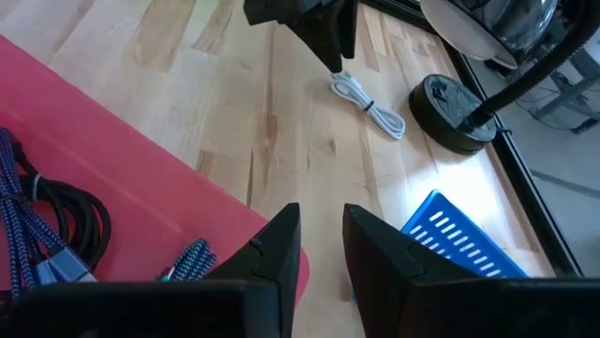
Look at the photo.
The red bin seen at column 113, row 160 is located 16.0 cm from the end effector's fingertips.
